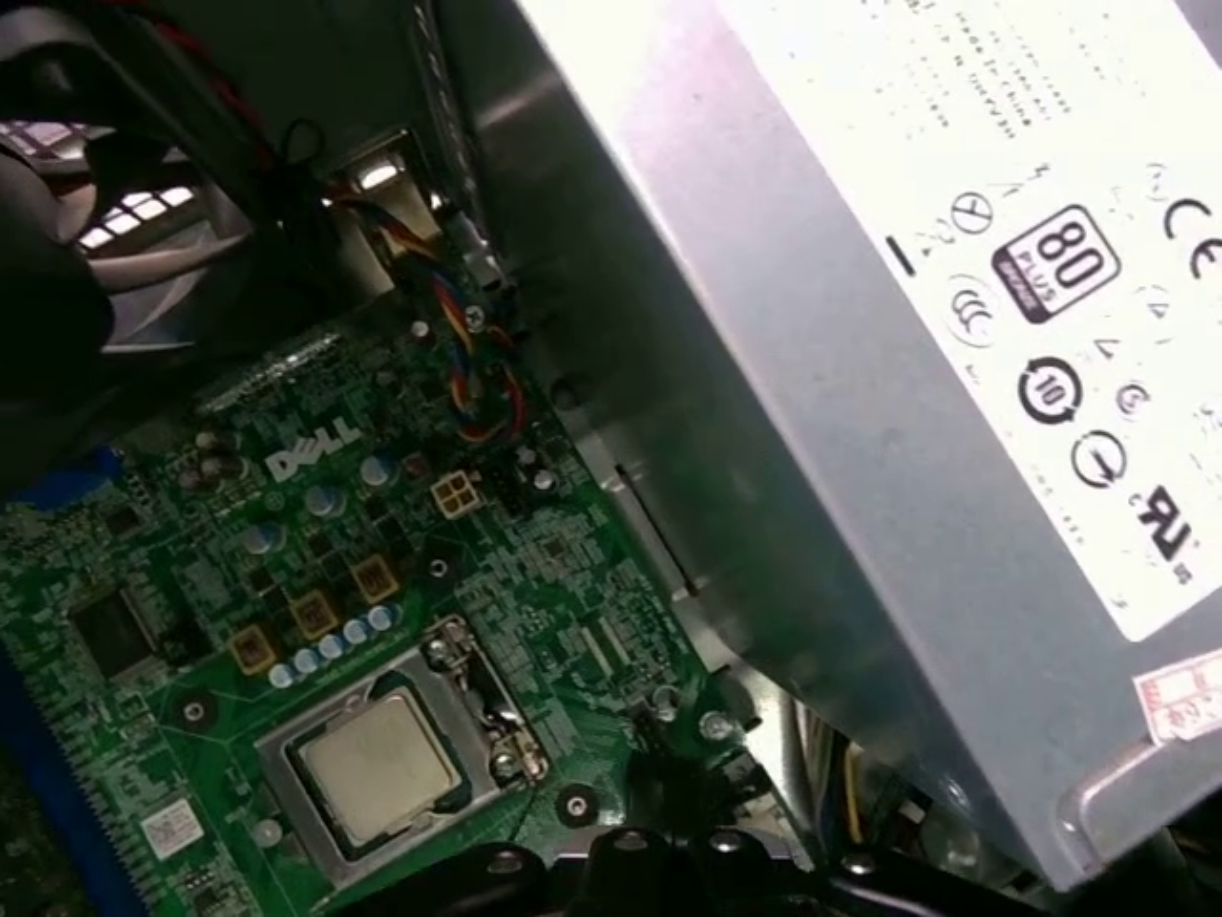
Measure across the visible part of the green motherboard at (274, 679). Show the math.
Physical size ≈ 16.0 cm
Edge pixels: (83, 785), (607, 497)
Apparent size = √((607 - 83)² + (785 - 497)²) = 598 px
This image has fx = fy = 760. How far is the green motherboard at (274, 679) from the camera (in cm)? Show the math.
Distance = focal length · physical size / apparent size = 760 · 16.0 / 598 = 20.3 cm
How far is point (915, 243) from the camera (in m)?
0.075
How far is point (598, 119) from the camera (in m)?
0.075
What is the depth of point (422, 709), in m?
0.202
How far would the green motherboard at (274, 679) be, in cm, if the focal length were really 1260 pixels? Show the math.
Distance = focal length · physical size / apparent size = 1260 · 16.0 / 598 = 33.7 cm
